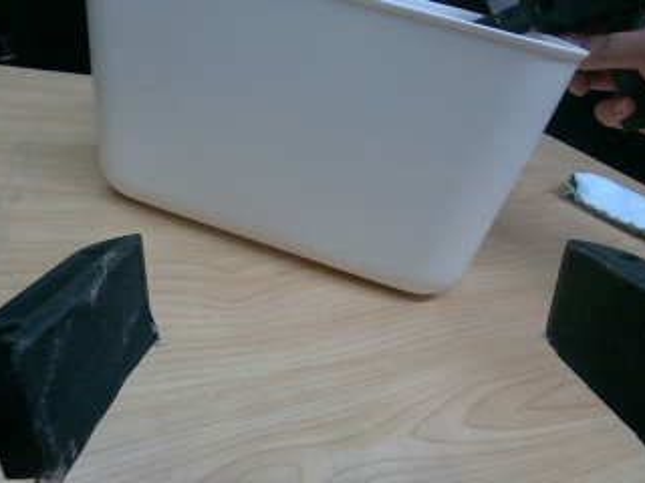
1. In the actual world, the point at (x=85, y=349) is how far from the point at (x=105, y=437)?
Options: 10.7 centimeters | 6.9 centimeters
10.7 centimeters
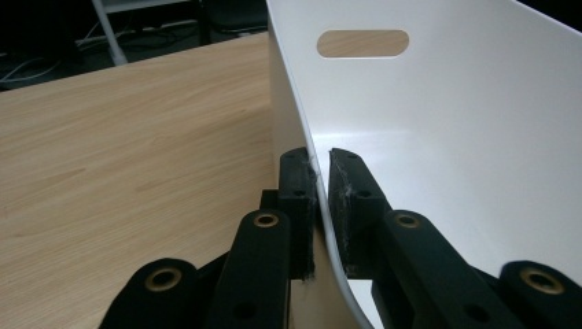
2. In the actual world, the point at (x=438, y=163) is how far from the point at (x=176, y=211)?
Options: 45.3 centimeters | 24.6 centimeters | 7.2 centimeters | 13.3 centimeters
24.6 centimeters
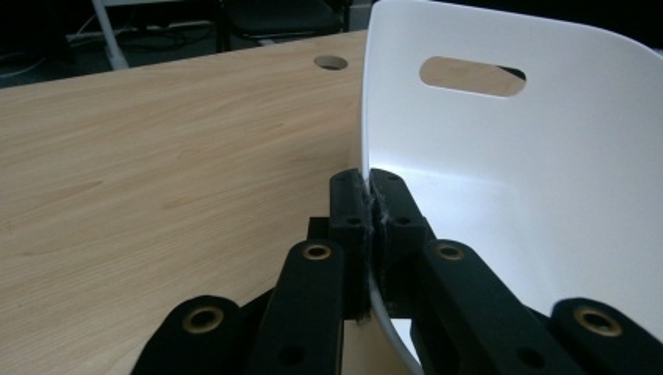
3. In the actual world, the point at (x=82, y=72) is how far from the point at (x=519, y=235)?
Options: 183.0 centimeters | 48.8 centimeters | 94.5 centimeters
183.0 centimeters
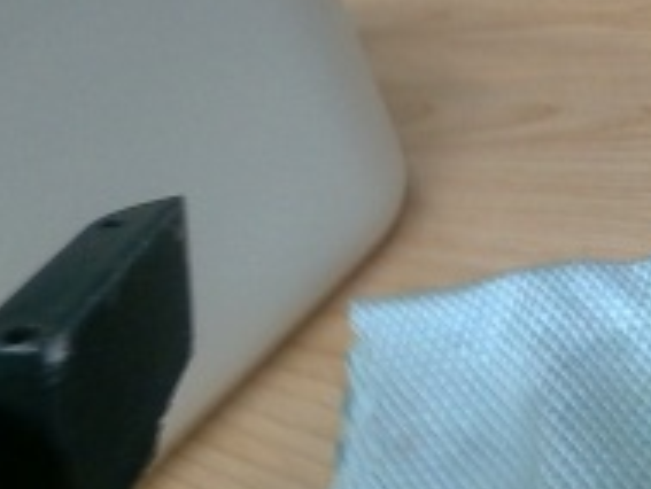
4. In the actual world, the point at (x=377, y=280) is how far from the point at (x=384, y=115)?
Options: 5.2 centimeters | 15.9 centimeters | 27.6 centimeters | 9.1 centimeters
5.2 centimeters
